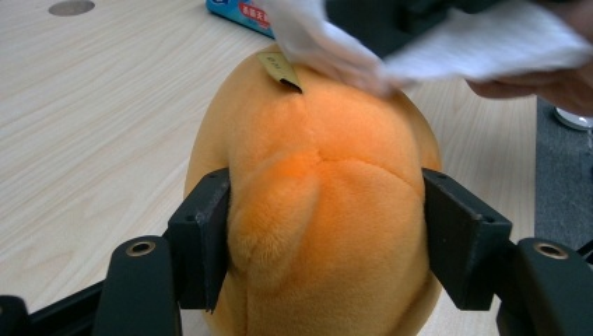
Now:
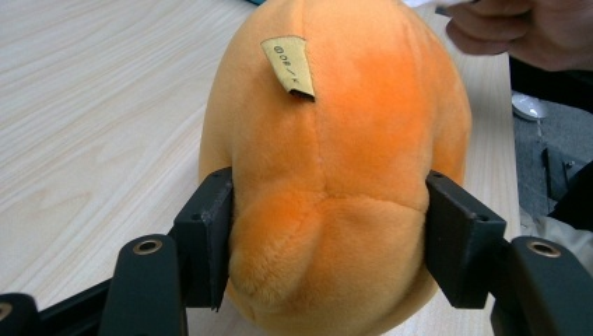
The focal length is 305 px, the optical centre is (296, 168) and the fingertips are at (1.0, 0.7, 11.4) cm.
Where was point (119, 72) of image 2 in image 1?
[119, 116]
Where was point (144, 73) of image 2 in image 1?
[142, 116]
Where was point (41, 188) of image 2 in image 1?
[28, 245]
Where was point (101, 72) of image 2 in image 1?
[102, 116]
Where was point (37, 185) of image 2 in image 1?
[25, 242]
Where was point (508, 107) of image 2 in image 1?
[530, 152]
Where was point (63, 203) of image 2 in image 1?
[46, 263]
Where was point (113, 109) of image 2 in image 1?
[108, 157]
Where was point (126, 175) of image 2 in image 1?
[110, 231]
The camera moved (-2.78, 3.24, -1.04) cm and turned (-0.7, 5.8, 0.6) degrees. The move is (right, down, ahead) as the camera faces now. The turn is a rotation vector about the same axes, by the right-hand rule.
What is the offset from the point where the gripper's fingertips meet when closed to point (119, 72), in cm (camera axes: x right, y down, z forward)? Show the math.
Same point in image 1: (119, 116)
Lens distortion: small
With the camera's turn undone = (119, 116) rotated by (0.7, -5.8, -0.6) degrees = (74, 111)
Shift in x = 74 − 119 = -45 px
Pixels from centre = 74 − 296 = -222 px
Depth = (focal length × move right − pixels from centre × move ahead) ÷ shift = (305 × (-2.78) − (-222) × (-1.04)) ÷ (-45) = (-847.9 − 230.88) ÷ (-45) = -1078.78 ÷ (-45) = 24.0 cm
Right of the camera ≈ -14.1 cm
Down from the camera ≈ -7.7 cm
Offset = (right, down, depth) − fingertips = (-14.1, -7.7, 24.0) − (1.0, 0.7, 11.4) = (-15.1, -8.4, 12.6) cm
Between the fingers? no
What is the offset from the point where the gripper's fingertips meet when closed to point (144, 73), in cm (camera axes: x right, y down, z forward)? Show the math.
Same point in image 1: (142, 116)
Lens distortion: small
With the camera's turn undone = (142, 116) rotated by (0.7, -5.8, -0.6) degrees = (100, 111)
Shift in x = 100 − 144 = -44 px
Pixels from centre = 100 − 296 = -196 px
Depth = (focal length × move right − pixels from centre × move ahead) ÷ shift = (305 × (-2.78) − (-196) × (-1.04)) ÷ (-44) = (-847.9 − 203.84) ÷ (-44) = -1051.74 ÷ (-44) = 23.9 cm
Right of the camera = (x − centre x) × depth ÷ focal length = (144 − 296) × 23.9 ÷ 305 = -11.9 cm
Down from the camera = (y − centre y) × depth ÷ focal length = (73 − 168) × 23.9 ÷ 305 = -7.4 cm
Offset = (right, down, depth) − fingertips = (-11.9, -7.4, 23.9) − (1.0, 0.7, 11.4) = (-12.9, -8.1, 12.5) cm
Between the fingers? no
